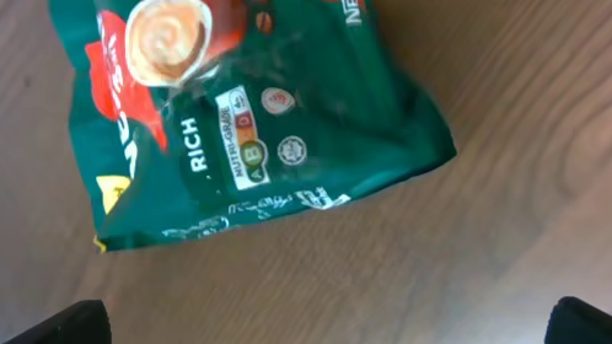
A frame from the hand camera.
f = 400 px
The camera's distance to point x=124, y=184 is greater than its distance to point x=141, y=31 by five centimetres.
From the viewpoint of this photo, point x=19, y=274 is thirty-four centimetres away.
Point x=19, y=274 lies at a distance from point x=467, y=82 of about thirty-eight centimetres.
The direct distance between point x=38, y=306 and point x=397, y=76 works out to thirty-four centimetres.
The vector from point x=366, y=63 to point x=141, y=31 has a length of twelve centimetres.
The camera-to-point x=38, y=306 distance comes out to thirty-three centimetres.
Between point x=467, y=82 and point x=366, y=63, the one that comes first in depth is point x=366, y=63.
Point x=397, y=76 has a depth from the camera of twenty centimetres.
